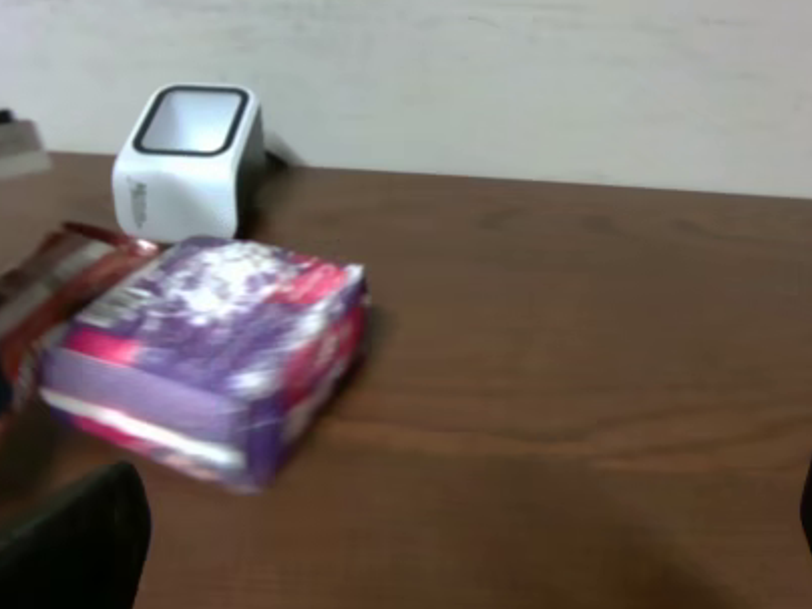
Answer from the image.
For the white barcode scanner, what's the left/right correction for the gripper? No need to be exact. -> 19 cm to the left
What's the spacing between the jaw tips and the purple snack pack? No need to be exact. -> 22 cm
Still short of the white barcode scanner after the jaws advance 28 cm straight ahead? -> yes
